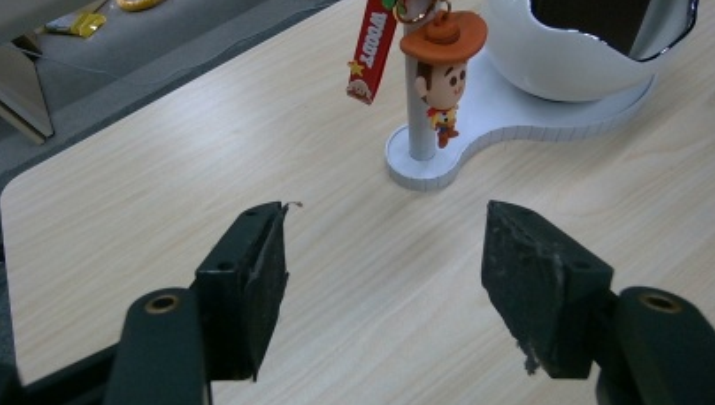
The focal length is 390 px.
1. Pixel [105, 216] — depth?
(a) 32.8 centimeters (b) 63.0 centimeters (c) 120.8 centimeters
(a) 32.8 centimeters
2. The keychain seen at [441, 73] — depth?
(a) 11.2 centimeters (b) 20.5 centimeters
(b) 20.5 centimeters
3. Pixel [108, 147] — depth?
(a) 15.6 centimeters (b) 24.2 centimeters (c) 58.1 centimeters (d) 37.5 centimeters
(d) 37.5 centimeters
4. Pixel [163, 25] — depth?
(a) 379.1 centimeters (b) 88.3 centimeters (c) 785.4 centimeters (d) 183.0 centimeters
(d) 183.0 centimeters
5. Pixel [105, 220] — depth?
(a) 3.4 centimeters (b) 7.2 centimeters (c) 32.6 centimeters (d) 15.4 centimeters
(c) 32.6 centimeters
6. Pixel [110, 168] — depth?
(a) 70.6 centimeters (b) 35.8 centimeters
(b) 35.8 centimeters
